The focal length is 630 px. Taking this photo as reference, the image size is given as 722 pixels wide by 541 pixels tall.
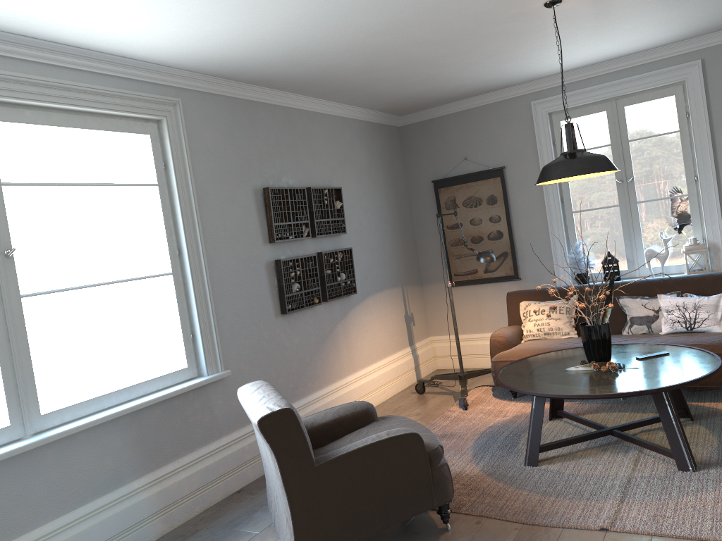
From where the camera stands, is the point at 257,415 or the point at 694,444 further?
the point at 694,444

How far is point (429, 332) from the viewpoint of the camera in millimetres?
6798

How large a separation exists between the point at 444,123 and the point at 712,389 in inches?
137

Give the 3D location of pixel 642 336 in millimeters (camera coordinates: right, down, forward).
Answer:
(2158, 536, 4790)

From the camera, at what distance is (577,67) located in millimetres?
5631

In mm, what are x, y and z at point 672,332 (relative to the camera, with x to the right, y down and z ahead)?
(2358, 502, 4726)

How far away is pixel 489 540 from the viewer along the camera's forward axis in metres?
2.92

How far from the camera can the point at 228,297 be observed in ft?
13.9

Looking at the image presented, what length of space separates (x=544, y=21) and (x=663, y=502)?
2995 millimetres

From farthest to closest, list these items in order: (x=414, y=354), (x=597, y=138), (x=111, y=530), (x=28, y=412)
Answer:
(x=414, y=354), (x=597, y=138), (x=111, y=530), (x=28, y=412)

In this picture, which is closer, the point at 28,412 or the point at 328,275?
the point at 28,412

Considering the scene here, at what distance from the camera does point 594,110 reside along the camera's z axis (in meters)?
5.74

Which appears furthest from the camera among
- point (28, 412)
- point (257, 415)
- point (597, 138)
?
point (597, 138)

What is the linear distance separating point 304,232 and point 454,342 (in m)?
2.45

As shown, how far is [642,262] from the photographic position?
568 centimetres

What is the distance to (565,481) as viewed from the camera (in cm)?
342

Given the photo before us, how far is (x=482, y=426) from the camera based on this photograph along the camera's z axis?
451 cm

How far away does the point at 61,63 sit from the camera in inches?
132

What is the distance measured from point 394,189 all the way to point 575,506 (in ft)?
13.1

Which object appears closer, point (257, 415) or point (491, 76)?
point (257, 415)

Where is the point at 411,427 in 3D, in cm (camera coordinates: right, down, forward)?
(27, 86, 335)

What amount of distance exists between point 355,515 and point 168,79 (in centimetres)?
284

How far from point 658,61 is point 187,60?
3.98 meters
